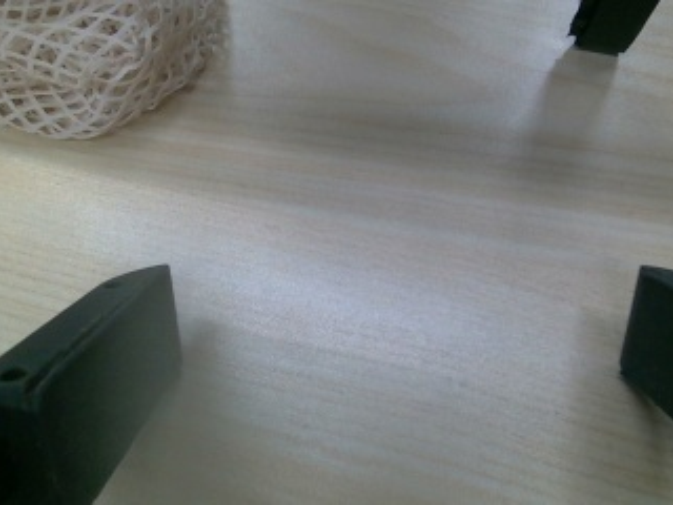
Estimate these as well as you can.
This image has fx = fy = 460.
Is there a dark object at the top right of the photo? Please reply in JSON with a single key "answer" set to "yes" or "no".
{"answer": "yes"}
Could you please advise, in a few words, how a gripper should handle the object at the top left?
Grip gently and avoid snagging it.
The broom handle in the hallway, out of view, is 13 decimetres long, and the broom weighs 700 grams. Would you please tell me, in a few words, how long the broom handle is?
13 decimetres.
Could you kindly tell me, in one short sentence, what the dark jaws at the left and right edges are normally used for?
They are normally used for gripping and holding objects.
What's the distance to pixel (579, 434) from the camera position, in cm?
8.9
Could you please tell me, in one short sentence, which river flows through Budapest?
The Danube flows through Budapest.
